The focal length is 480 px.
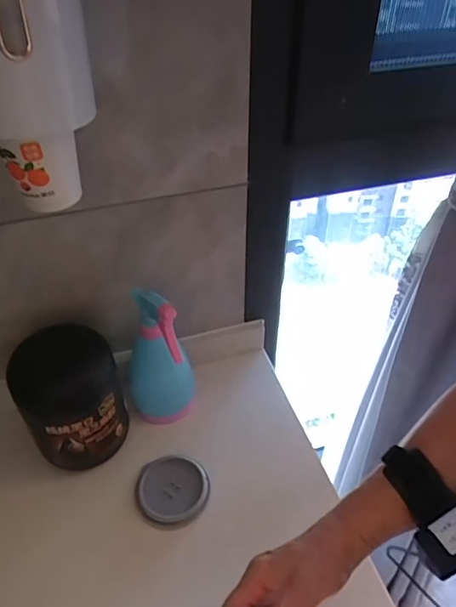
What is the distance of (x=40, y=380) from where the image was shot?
0.490 meters

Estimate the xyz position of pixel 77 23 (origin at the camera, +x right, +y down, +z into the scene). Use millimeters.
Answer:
(-107, -199, 339)

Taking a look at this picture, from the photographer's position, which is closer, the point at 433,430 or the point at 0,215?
the point at 433,430

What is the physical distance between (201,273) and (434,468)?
1.112 ft

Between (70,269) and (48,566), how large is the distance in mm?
341

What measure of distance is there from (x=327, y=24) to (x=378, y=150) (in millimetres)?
153

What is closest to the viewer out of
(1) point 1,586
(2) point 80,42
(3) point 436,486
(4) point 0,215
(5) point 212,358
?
(2) point 80,42

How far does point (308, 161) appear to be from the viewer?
552 millimetres

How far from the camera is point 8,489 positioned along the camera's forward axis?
1.877 feet

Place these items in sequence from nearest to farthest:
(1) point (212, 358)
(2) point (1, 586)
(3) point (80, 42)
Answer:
(3) point (80, 42) → (2) point (1, 586) → (1) point (212, 358)

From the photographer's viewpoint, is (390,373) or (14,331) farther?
(390,373)

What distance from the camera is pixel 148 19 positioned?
1.407ft

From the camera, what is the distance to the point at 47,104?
1.177ft

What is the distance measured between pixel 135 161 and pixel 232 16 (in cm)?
15.9

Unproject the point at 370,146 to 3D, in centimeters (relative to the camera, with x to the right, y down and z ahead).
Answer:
(16.8, -18.5, 56.2)

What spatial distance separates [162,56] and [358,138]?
0.783 ft

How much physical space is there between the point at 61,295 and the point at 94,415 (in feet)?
0.490

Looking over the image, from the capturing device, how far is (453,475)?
0.397 metres

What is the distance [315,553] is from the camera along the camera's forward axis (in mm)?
378

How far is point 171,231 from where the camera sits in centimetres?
54.9

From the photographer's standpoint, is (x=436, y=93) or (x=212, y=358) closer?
(x=436, y=93)

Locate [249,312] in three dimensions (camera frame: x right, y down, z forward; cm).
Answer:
(3.1, 1.3, 67.5)

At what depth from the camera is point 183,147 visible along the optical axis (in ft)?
1.604
